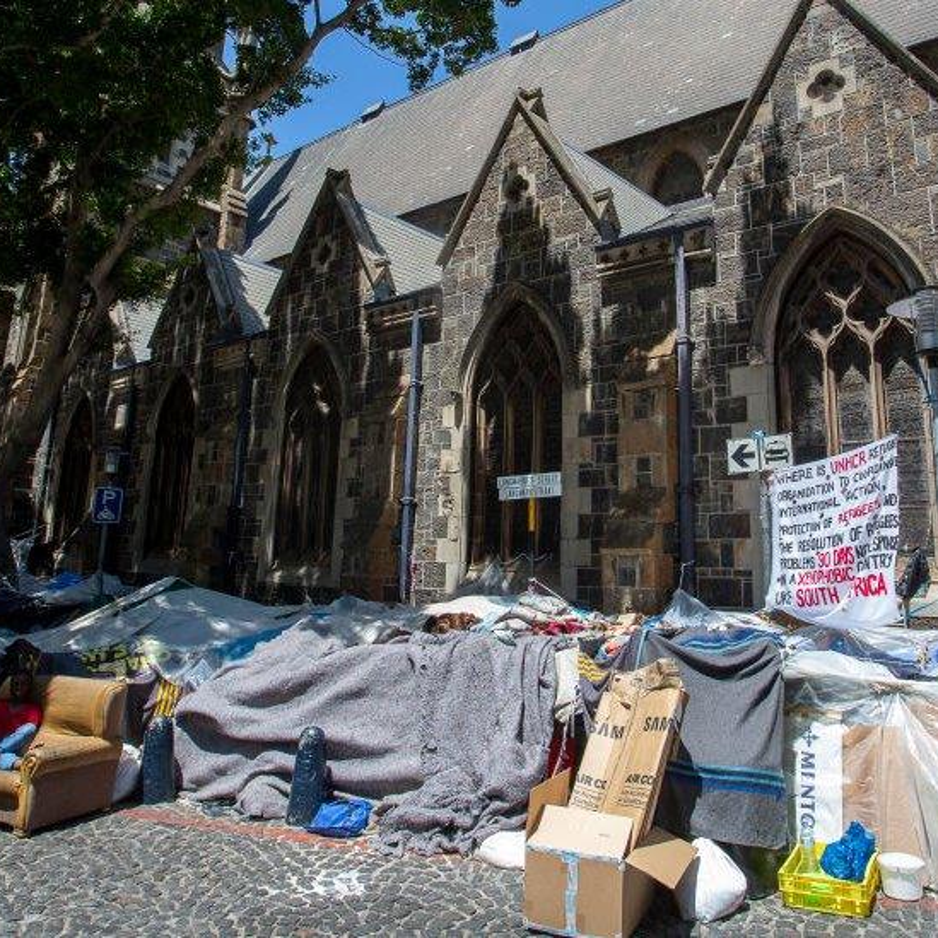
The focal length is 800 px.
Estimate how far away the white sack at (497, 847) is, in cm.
571.9
